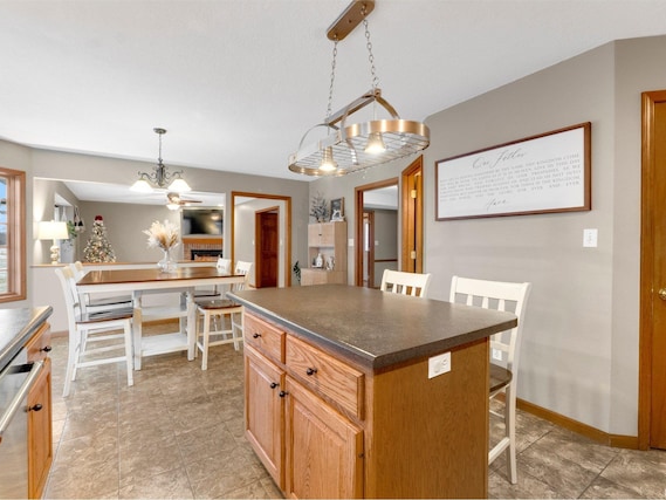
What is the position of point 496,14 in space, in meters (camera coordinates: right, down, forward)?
(0.85, -1.22, 1.72)

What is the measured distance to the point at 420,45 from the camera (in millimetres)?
1957

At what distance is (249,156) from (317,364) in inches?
146

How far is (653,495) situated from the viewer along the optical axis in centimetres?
159

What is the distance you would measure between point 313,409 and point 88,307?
9.07ft

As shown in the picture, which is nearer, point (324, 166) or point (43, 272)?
point (324, 166)

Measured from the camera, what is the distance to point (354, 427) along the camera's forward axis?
98 cm

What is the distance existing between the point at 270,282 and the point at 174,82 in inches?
239

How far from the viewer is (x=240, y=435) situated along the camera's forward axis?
1.98 m

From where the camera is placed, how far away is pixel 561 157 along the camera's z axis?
7.12 ft

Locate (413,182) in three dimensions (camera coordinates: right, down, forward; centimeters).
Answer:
(98, -83, 403)

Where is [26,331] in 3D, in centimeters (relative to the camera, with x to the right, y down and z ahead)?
(-115, 31, 116)

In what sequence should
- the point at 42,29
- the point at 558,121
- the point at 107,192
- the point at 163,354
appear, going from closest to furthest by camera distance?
the point at 42,29
the point at 558,121
the point at 163,354
the point at 107,192

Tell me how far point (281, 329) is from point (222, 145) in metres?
3.12

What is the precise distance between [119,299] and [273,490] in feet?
8.92

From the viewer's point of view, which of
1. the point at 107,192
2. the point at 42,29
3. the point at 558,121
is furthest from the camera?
the point at 107,192

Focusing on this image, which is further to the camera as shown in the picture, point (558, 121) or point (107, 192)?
point (107, 192)

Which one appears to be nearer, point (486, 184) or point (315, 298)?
point (315, 298)

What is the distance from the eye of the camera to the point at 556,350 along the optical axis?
222 cm

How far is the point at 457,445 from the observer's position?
1.16 meters

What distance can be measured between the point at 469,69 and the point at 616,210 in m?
1.27

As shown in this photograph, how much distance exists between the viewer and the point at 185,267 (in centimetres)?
417

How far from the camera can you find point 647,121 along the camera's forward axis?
75.7 inches
